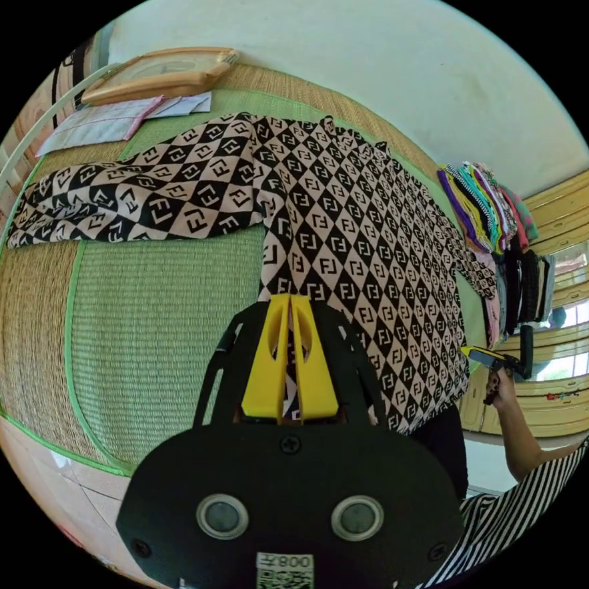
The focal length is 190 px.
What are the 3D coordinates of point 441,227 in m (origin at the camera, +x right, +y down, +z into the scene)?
(0.500, -0.232, 0.506)

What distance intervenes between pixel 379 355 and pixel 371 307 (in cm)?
7.8

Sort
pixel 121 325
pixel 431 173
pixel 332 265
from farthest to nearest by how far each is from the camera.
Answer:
1. pixel 431 173
2. pixel 332 265
3. pixel 121 325

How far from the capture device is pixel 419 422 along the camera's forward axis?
28.5 centimetres

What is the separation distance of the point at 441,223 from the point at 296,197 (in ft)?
1.902

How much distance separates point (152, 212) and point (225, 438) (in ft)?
0.738

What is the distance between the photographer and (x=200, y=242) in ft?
0.696

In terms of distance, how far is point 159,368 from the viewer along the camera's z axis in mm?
163

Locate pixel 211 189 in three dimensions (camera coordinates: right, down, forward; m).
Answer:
(-0.107, -0.138, 0.210)

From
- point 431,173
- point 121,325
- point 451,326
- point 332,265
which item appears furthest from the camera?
point 431,173

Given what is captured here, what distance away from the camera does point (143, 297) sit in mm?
172

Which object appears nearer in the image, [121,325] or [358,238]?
[121,325]

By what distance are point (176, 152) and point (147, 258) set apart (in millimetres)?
175

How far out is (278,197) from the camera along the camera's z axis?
22.8 centimetres

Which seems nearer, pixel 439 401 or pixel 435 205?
pixel 439 401

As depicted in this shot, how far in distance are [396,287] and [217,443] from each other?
36.3cm

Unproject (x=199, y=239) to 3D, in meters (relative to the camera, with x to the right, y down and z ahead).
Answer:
(-0.118, -0.069, 0.212)

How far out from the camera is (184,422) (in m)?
0.158

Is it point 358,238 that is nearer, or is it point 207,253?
point 207,253

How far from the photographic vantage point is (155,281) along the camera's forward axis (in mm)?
182

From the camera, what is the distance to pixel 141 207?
0.502 feet

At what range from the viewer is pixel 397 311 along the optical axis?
0.314 metres

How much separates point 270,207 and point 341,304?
0.164 metres
